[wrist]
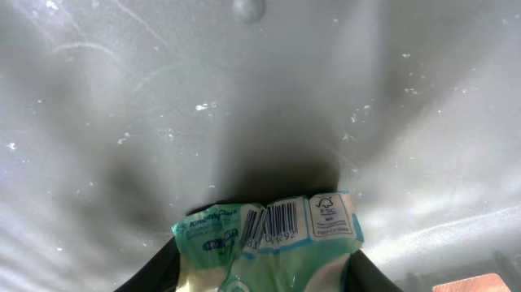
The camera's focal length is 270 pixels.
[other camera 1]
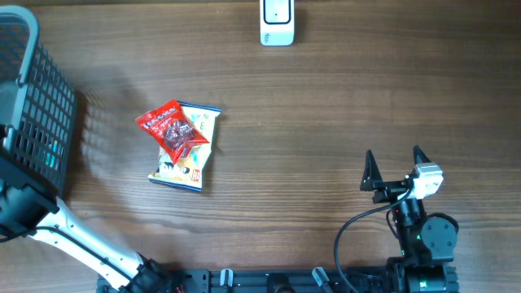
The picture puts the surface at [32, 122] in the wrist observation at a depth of 6.7 cm.
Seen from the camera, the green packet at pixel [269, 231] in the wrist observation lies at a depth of 7.4 cm.
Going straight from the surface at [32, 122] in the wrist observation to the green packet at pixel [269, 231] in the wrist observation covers 6.8 cm.
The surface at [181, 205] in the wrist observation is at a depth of 8.9 cm.
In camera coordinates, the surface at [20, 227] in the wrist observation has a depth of 8.9 cm.
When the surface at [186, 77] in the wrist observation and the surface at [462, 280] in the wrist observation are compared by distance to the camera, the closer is the surface at [186, 77] in the wrist observation.
